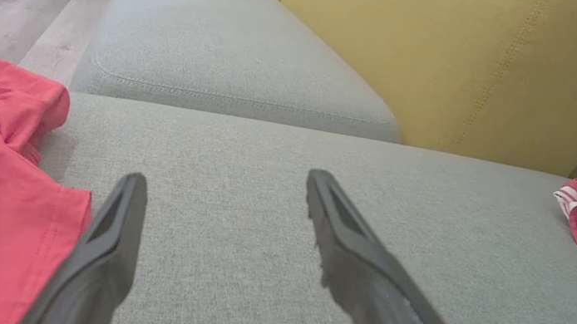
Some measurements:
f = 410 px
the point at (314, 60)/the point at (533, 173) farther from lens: The point at (314, 60)
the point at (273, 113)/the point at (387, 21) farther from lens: The point at (387, 21)
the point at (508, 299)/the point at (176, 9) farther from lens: The point at (176, 9)
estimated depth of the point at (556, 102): 0.710 m
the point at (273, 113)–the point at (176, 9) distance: 0.362 m
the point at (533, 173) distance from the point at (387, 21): 0.448 m
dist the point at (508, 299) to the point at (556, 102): 0.511 m
